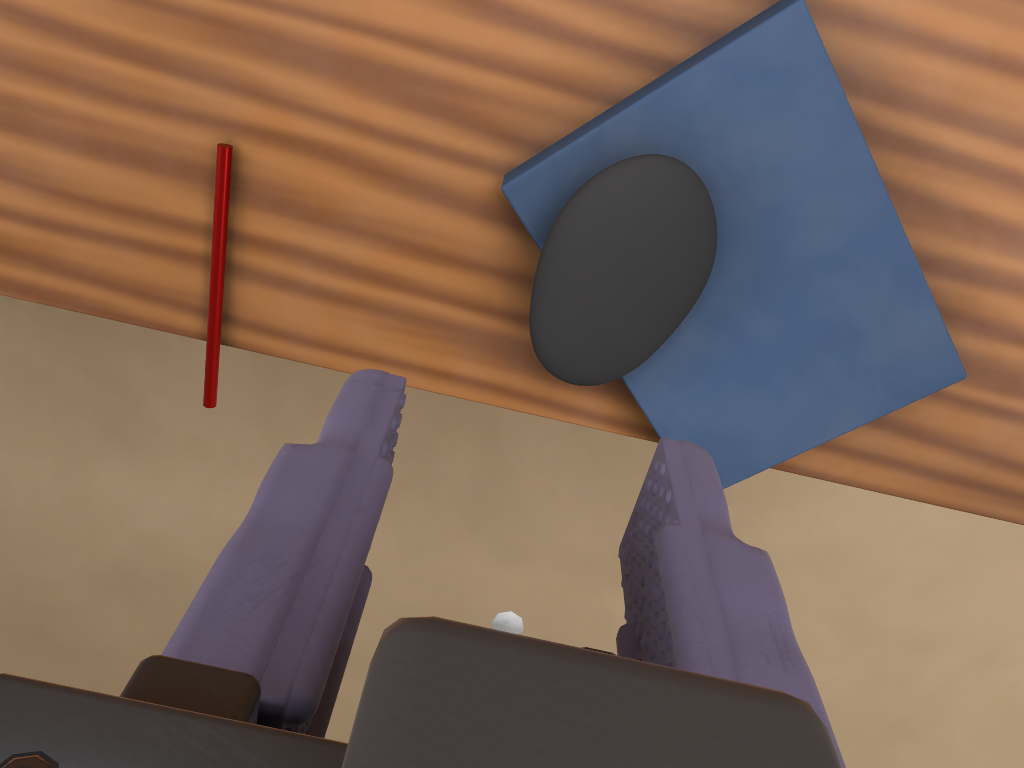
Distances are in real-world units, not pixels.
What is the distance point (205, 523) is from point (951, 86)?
4.720ft

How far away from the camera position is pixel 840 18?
1.260ft

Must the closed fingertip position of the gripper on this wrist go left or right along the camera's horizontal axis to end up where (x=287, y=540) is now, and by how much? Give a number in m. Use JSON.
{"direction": "left", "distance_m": 0.030}

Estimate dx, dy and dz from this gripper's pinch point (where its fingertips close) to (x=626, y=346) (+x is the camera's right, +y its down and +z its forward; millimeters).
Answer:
(57, -35, 253)

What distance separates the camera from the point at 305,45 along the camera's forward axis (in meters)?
0.402

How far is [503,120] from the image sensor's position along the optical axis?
0.414 metres

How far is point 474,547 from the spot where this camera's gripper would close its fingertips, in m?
1.393

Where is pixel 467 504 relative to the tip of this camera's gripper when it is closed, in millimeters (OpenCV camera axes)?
(-82, 203, 1315)

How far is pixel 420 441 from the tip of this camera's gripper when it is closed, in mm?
1271

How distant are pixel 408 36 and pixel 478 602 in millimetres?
1325

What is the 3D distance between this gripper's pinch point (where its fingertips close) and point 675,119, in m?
0.276

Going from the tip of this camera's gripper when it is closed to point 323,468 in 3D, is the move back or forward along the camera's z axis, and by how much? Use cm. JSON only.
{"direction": "back", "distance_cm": 4.0}

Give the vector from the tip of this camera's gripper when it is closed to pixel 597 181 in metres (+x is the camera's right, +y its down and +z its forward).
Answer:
(0.037, -0.108, 0.208)

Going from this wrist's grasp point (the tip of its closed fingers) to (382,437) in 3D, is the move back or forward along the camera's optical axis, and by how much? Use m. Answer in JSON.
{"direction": "back", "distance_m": 0.028}

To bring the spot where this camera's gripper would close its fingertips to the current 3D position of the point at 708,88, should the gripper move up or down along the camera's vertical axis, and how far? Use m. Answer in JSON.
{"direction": "up", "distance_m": 0.153}

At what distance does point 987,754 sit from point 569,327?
1.814 m

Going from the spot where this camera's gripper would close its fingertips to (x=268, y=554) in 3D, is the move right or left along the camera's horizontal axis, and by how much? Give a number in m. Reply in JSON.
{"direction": "left", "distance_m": 0.031}

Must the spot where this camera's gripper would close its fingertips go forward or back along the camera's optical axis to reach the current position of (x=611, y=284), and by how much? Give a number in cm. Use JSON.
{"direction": "forward", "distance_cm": 22.7}

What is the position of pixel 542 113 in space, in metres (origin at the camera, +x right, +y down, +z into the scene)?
(0.015, -0.137, 0.411)

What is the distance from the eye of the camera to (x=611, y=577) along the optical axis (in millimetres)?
1534
